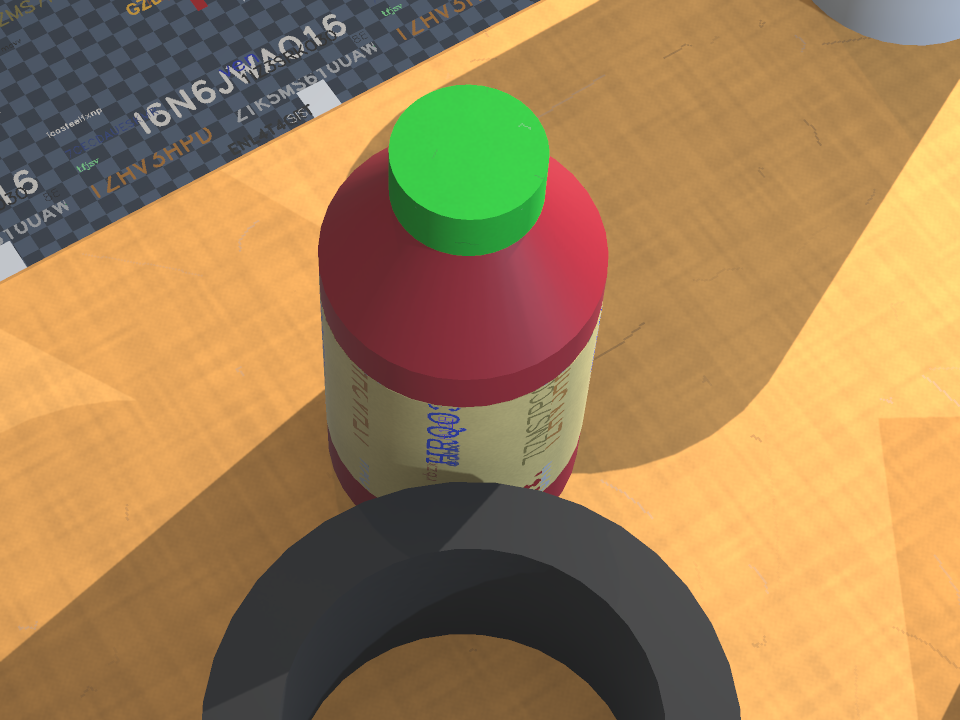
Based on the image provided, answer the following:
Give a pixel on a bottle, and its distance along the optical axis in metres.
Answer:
(459, 303), 0.432 metres

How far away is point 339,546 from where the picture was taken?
0.460 metres

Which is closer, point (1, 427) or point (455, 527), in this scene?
point (455, 527)

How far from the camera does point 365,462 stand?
490 millimetres

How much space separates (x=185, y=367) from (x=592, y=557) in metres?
0.123

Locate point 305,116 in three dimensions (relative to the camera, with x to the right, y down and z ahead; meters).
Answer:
(-0.118, -0.165, 1.535)

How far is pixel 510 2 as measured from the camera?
1586mm

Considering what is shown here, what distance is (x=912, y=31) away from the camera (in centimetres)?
57.6

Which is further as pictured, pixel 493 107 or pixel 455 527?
pixel 455 527

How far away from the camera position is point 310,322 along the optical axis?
1.768ft

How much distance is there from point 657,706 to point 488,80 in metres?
0.188

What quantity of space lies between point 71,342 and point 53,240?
0.968 meters

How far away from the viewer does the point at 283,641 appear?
45.0cm

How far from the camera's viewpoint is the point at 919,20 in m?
0.571

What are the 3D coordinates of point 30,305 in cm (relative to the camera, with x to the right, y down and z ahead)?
(-10.7, -1.3, 53.8)

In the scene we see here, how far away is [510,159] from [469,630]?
0.126m

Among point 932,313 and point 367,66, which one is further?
point 367,66

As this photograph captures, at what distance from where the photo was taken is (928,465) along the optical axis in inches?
20.74
